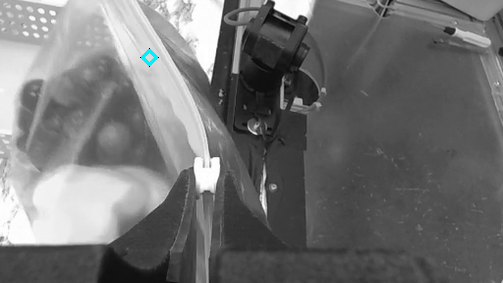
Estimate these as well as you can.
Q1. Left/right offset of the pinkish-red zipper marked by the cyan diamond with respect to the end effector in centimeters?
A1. left by 2.1 cm

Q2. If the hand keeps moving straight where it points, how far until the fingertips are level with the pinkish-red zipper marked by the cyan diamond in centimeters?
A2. 2.9 cm

